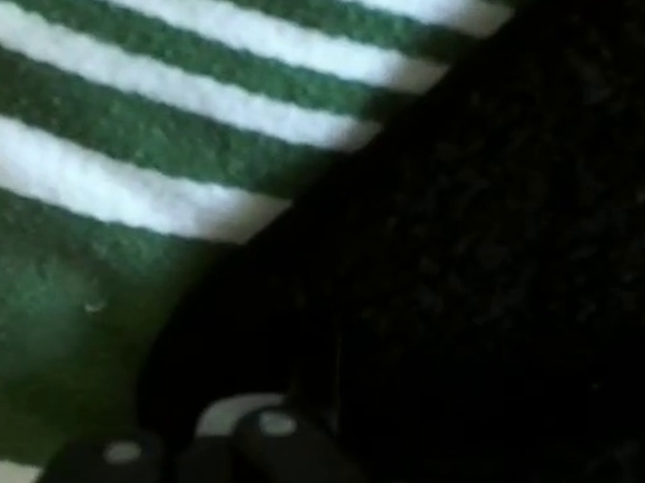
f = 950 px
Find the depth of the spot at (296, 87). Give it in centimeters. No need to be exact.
16 cm
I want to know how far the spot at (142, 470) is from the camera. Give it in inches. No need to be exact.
4 in
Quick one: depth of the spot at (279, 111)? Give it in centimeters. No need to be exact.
16 cm
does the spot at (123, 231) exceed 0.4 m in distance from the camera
nope
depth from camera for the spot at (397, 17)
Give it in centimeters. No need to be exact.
15 cm
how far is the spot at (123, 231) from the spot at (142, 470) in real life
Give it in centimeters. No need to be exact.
7 cm
